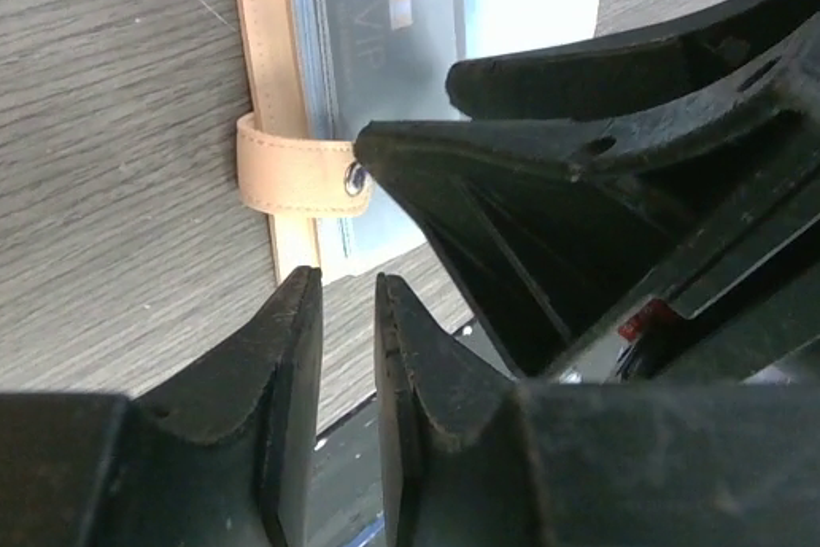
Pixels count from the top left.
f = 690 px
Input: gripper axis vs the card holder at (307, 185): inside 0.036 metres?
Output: yes
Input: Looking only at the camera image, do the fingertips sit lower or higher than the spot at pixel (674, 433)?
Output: higher
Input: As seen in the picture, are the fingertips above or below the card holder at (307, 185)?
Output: below
